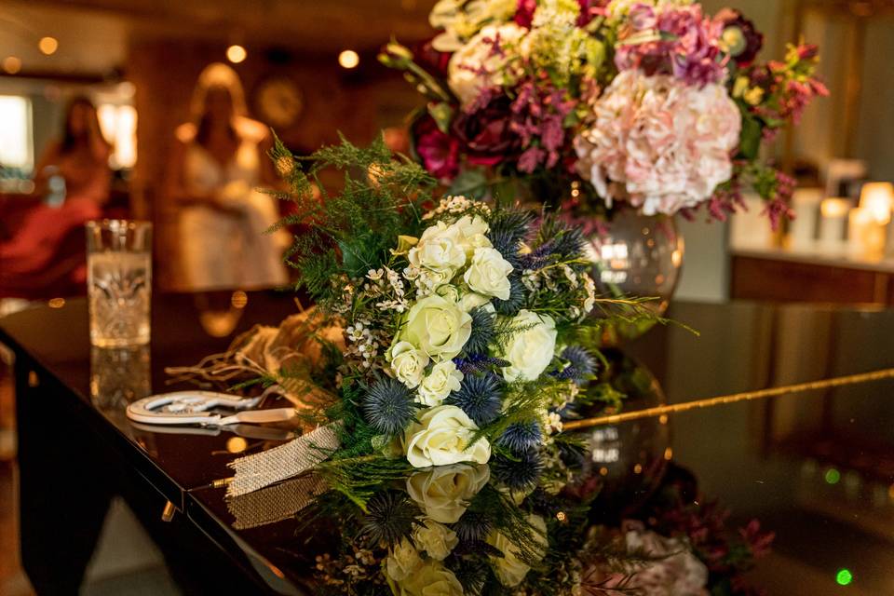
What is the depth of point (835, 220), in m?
4.020
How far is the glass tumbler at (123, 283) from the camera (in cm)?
117.6
